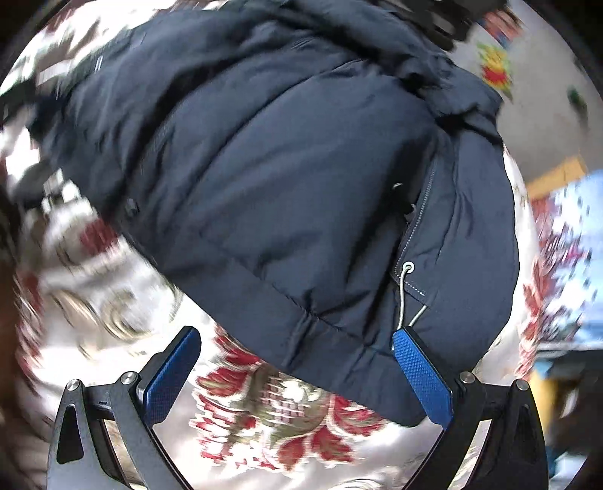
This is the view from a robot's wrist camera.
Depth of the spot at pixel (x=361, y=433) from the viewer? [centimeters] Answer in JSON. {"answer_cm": 13.5}
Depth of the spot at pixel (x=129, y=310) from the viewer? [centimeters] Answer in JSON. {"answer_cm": 12.3}
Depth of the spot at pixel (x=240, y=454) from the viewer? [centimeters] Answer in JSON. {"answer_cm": 11.8}
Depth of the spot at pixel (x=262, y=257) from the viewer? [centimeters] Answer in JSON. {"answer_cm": 12.3}
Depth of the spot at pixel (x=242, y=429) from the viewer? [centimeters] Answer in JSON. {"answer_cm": 12.6}
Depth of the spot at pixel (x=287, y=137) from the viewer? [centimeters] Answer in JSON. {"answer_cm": 11.4}
